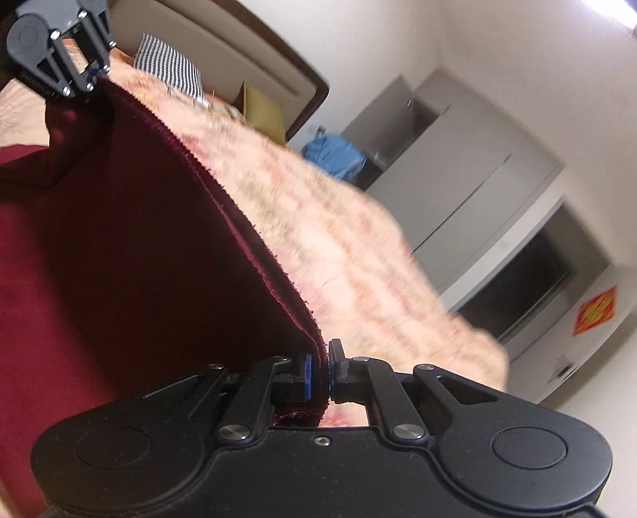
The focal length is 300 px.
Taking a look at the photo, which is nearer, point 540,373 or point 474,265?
point 540,373

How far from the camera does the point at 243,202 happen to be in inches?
23.72

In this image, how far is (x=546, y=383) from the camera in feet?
5.339

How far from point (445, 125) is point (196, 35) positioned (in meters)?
2.578

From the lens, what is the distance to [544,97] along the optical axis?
73.76 inches

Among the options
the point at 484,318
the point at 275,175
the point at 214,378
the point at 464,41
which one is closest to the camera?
the point at 214,378

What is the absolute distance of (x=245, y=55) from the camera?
1.441 metres

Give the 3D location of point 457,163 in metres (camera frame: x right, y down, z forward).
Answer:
(1.361, -1.119, 2.667)

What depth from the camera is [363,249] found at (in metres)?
1.088

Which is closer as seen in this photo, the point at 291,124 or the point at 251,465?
the point at 251,465

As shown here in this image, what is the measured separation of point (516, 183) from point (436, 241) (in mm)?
1051

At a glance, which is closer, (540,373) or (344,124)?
(540,373)

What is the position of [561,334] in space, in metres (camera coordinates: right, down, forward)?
(2.079, 0.526, 1.944)

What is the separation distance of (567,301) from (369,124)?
3.447 metres

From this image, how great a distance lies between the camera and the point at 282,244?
609 mm

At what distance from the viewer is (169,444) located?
1.88 inches

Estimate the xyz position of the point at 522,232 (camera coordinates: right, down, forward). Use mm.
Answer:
(1904, -398, 2371)

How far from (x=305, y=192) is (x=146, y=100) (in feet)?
2.146

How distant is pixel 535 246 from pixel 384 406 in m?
4.666

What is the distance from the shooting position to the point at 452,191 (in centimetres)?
269.3

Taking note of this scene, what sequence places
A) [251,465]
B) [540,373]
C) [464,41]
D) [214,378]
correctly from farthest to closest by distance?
[464,41]
[540,373]
[214,378]
[251,465]

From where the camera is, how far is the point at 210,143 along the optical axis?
0.730 meters

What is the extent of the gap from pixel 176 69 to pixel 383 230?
1.336m
